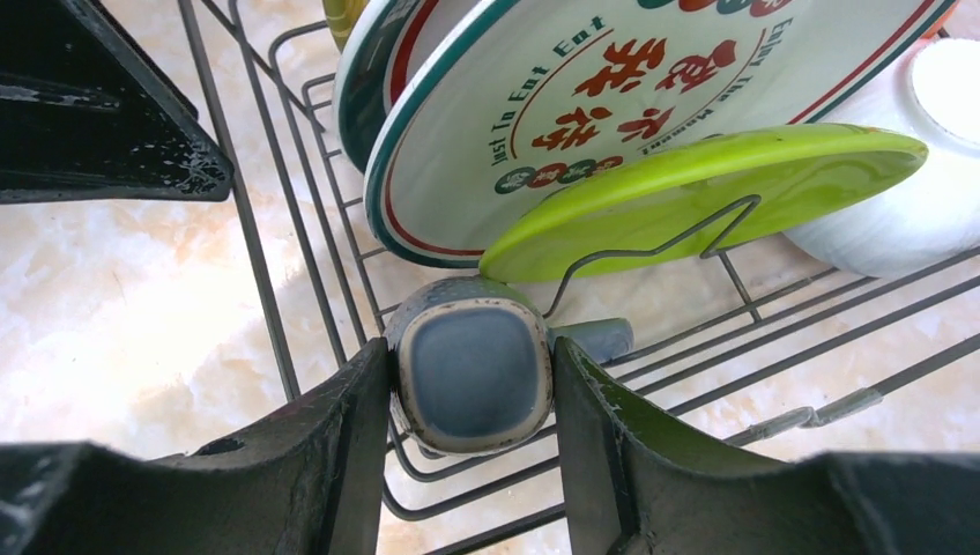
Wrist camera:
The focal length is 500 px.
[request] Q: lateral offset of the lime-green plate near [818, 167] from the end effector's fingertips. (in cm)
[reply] About 10.7 cm right.
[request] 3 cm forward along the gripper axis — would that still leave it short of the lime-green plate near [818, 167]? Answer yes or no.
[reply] yes
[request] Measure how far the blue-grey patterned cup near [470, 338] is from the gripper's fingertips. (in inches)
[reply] 0.5 in in a straight line.
